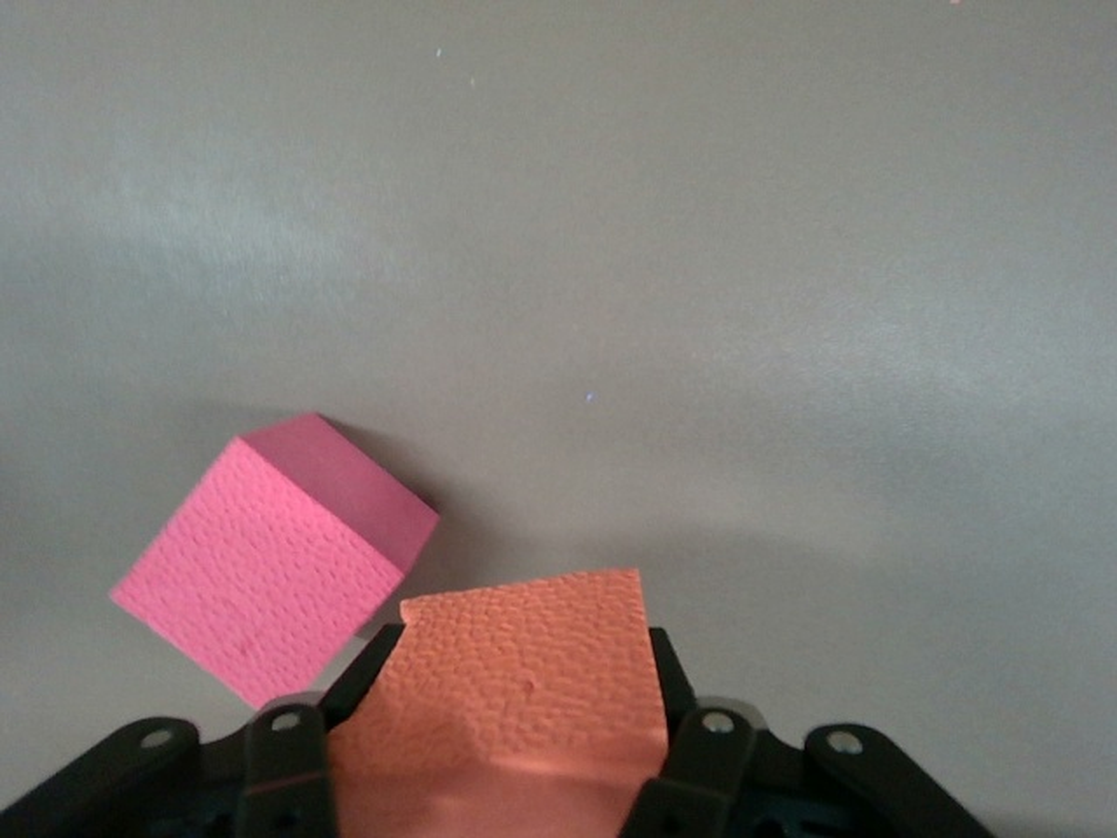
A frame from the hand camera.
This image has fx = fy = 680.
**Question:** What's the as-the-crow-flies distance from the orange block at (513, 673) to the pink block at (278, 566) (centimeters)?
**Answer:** approximately 9.8 cm

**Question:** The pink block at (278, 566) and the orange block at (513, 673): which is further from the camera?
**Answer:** the pink block

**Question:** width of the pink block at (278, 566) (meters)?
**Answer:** approximately 0.059 m

